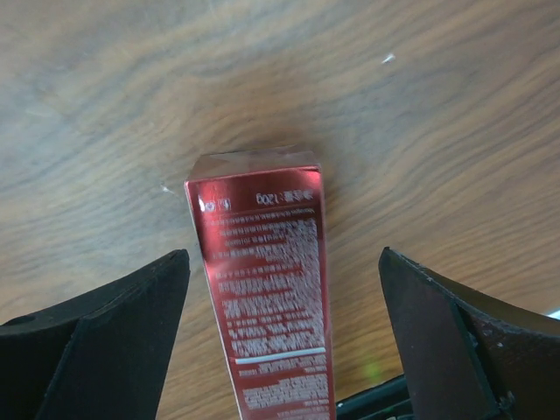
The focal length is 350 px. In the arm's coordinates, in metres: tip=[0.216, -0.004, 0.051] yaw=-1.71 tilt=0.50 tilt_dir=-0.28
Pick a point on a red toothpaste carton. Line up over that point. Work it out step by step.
Red toothpaste carton: pixel (257, 203)
Going straight down, the gripper lands at: (282, 250)
Gap right in the image ~ -0.011 m
Gap up in the image ~ 0.024 m
Image right, in the arm's axes = (cos(yaw), sin(yaw)) = (cos(-1.71), sin(-1.71)) = (-0.139, -0.990)
Image up, in the arm's axes = (-sin(yaw), cos(yaw)) = (0.990, -0.139)
Move = gap right * image right + gap up * image up = -0.011 * (-0.139, -0.990) + 0.024 * (0.990, -0.139) = (0.025, 0.008) m
Goal = tip + move = (0.216, -0.004) + (0.025, 0.008) = (0.241, 0.004) m
Distance to move = sqrt(0.025**2 + 0.008**2) = 0.026 m
Lined up already (within 0.02 m)? 0.026 >= 0.02, so no
